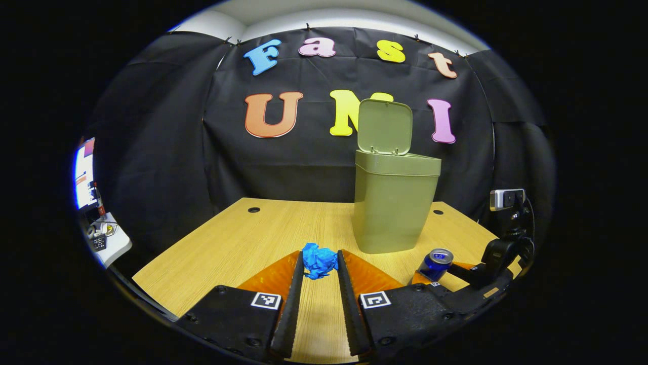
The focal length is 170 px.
How far away from the viewer does the surface at (x=217, y=135) sit (centimetres)? -> 68.7 cm.
How far away from the viewer does the surface at (x=198, y=221) sit (centimetres)? -> 64.6 cm.
How far away from the viewer does the surface at (x=356, y=130) sit (centimetres)? -> 74.8 cm.
How far away from the viewer does the surface at (x=225, y=235) sit (centimetres)? -> 39.1 cm.
How far away from the viewer does the surface at (x=310, y=84) sit (centimetres)? -> 68.2 cm.
